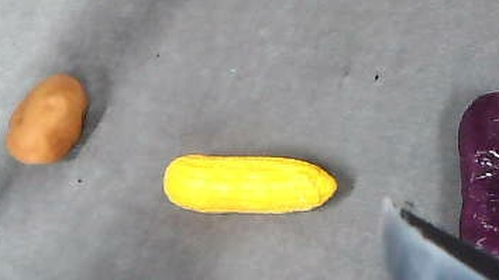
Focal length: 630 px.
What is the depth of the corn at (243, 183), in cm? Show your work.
True size ≈ 12.9 cm
Edges: (164, 182), (336, 186)
Apparent size = √((336 − 164)² + (186 − 182)²) = 172 px
Distance = focal length × true size ÷ apparent size = 630 × 12.9 ÷ 172 = 47.2 cm
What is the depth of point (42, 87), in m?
0.599
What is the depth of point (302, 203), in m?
0.439
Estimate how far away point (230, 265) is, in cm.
47.1
